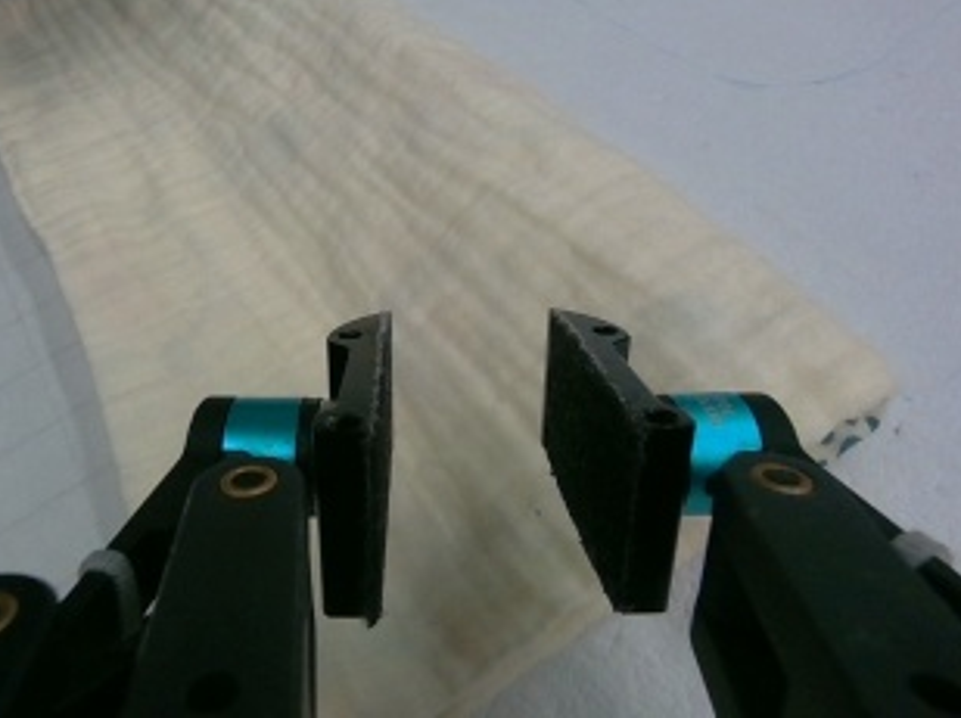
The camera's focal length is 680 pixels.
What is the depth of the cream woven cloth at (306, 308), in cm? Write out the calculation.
True size ≈ 15.0 cm
Opposite edges: (123, 473), (539, 99)
Apparent size = √((539 - 123)² + (473 - 99)²) = 559 px
Distance from the camera = focal length · true size / apparent size = 680 · 15.0 / 559 = 18.2 cm
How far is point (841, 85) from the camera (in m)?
0.189
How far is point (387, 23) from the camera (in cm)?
22.2
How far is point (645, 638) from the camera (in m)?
0.121
